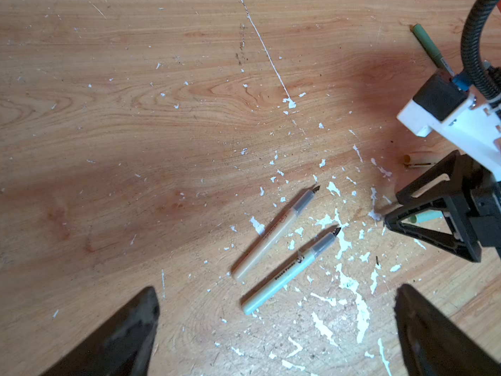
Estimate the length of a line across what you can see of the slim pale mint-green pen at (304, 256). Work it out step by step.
True size ≈ 12.1 cm
Edge pixels: (243, 309), (339, 227)
Size in pixels = √((339 − 243)² + (309 − 227)²) = 126 px
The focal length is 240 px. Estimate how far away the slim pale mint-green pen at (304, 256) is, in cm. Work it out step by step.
Depth = focal length × true size ÷ size in pixels = 240 × 12.1 ÷ 126 = 23.0 cm
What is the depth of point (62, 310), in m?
0.181
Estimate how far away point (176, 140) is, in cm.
23.9
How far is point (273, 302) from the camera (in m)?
0.225
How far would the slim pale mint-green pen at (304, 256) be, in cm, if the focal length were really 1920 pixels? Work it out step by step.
Depth = focal length × true size ÷ size in pixels = 1920 × 12.1 ÷ 126 = 184.4 cm
